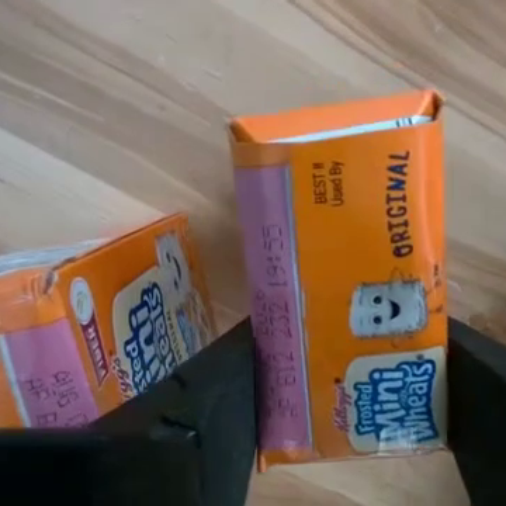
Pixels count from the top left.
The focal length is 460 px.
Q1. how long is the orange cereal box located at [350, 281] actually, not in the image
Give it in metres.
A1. 0.068 metres

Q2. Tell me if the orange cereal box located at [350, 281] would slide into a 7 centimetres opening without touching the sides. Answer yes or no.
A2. yes

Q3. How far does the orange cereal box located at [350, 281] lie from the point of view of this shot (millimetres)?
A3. 82 millimetres

